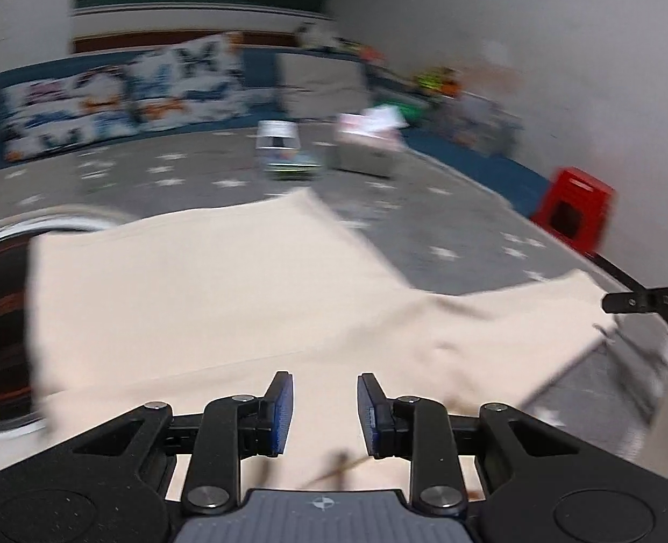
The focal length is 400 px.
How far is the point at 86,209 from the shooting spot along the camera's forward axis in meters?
0.350

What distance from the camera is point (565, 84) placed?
65.35 inches

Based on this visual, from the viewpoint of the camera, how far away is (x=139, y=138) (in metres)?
1.500

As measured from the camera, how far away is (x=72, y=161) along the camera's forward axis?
0.445 metres

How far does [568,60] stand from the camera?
1.594 metres

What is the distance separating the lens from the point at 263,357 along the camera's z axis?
8.85 inches

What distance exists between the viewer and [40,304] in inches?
8.94

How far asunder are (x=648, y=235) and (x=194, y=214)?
6.684 feet

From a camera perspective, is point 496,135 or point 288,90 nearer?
point 496,135

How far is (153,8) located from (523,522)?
2.750m

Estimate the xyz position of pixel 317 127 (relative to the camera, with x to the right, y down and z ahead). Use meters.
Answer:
(-0.030, -0.261, 0.692)

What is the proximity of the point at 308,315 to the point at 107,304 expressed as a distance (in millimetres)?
141

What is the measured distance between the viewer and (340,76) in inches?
89.00

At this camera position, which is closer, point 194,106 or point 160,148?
point 160,148

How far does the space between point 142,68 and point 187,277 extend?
1795mm

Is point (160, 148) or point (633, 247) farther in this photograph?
point (633, 247)

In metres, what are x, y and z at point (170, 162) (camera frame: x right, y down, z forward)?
(-0.209, -0.141, 0.471)
